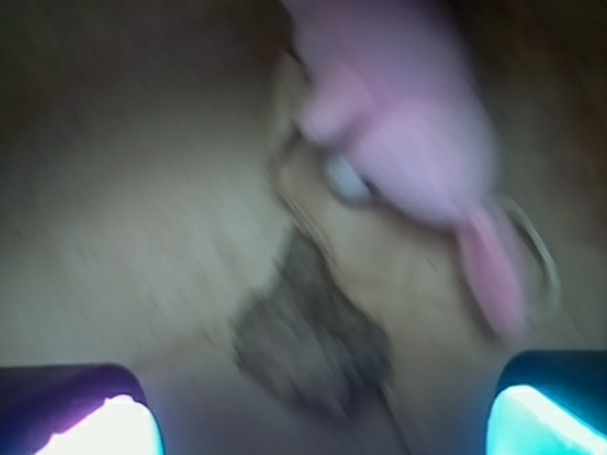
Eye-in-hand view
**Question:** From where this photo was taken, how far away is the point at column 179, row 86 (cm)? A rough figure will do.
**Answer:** 13 cm.

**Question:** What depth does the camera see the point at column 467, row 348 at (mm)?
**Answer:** 124 mm.

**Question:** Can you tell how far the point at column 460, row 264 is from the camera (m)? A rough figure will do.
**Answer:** 0.13 m.

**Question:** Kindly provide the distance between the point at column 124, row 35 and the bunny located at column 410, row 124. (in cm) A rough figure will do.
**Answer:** 9 cm.

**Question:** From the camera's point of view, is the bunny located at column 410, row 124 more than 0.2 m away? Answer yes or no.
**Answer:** No.

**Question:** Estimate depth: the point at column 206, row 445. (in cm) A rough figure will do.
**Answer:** 12 cm.

